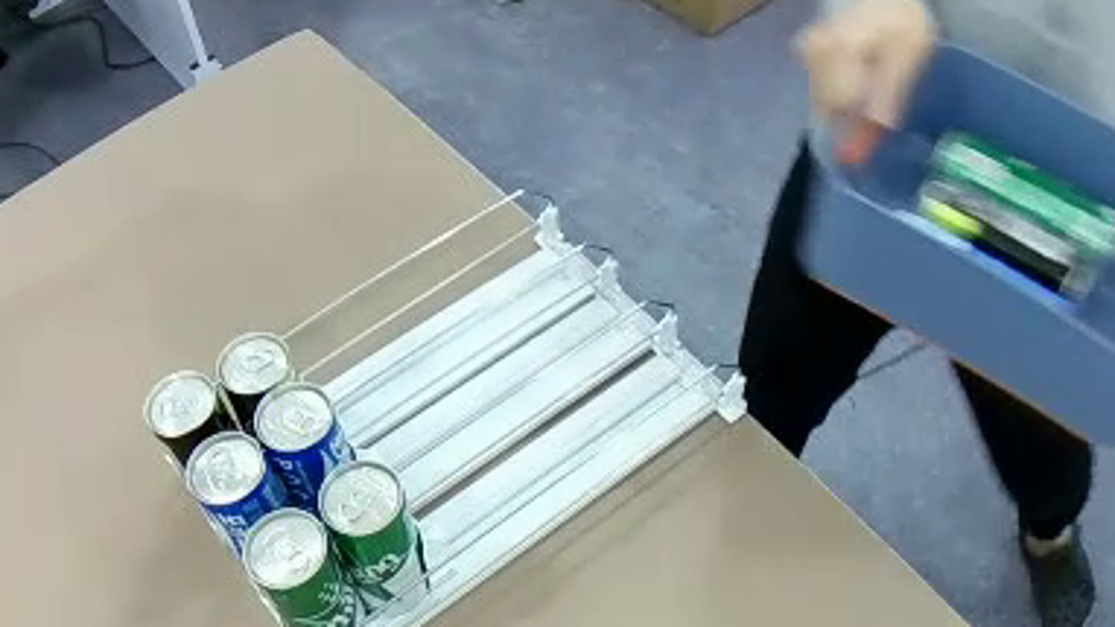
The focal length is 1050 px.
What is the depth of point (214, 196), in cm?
94.3
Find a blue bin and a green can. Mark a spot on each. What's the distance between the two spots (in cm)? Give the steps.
Blue bin: pixel (1096, 363), depth ≈ 58.3 cm
Green can: pixel (293, 567), depth ≈ 59.8 cm
Offset in the image plane ≈ 49.7 cm
Depth offset = 59.8 - 58.3 = 1.5 cm
Total distance = √(offset in the image plane² + depth offset²) = √(49.7² + 1.5²) = 49.7 cm
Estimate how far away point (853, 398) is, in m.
1.884
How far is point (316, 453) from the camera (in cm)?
64.9
